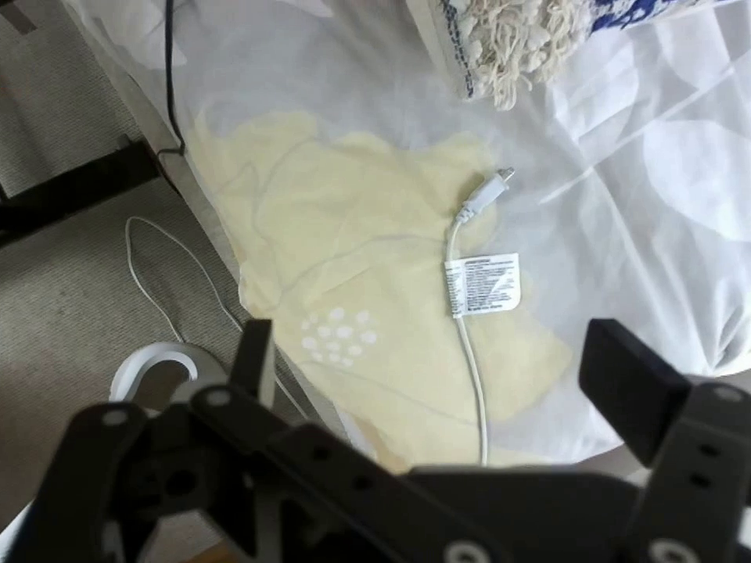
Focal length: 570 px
Depth to the white label seen at (482,278), please. Measure in cm.
52.4
Determine whether the white label seen at (482,278) is wider than 10 cm.
No.
